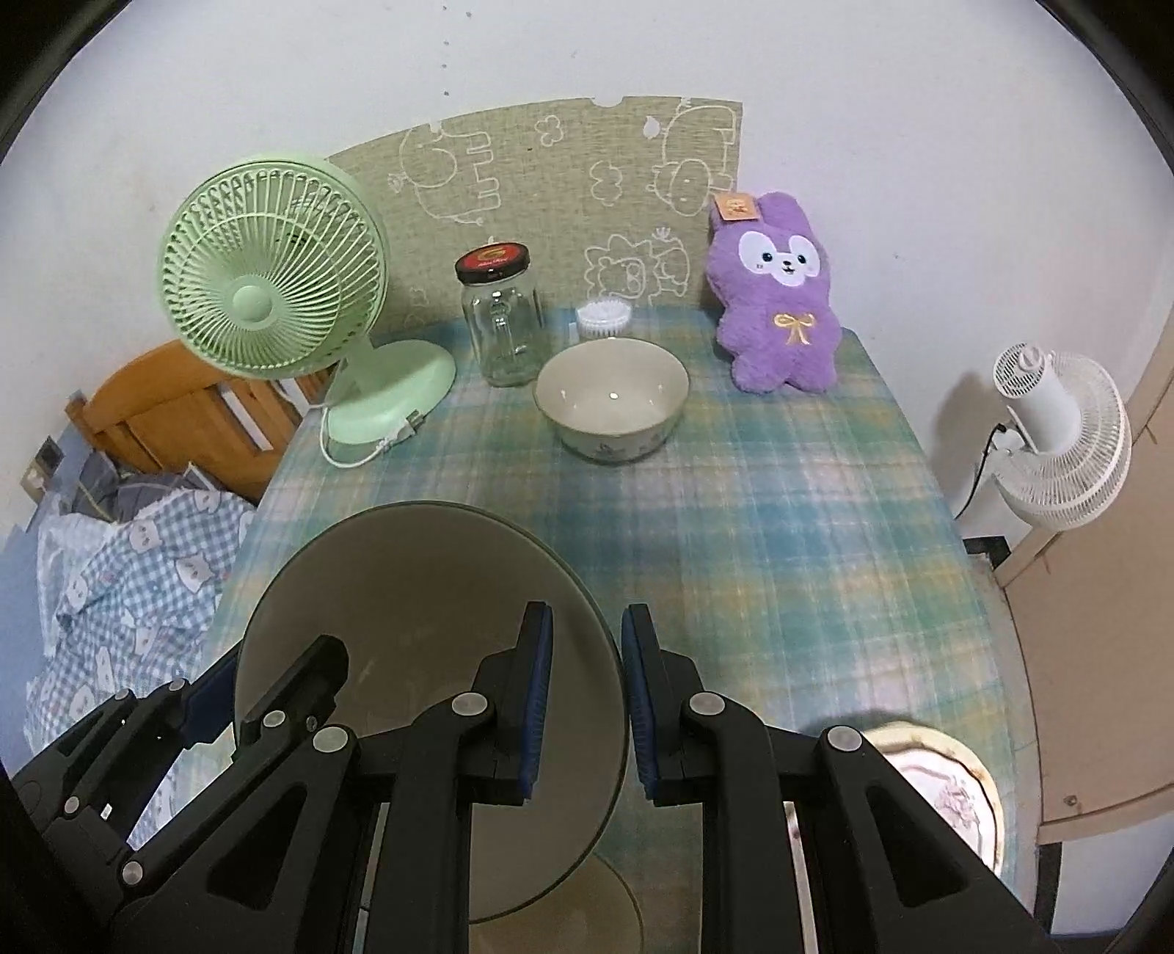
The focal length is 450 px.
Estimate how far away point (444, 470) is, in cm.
40.2
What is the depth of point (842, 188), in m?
0.35
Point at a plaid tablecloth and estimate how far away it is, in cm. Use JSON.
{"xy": [771, 529], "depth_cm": 33.2}
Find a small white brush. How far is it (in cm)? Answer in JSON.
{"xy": [604, 318], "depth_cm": 40.1}
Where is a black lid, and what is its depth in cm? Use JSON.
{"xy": [493, 262], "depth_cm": 36.2}
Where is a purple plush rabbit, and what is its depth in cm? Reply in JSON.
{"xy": [782, 294], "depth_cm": 36.9}
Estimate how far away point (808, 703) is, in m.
0.25
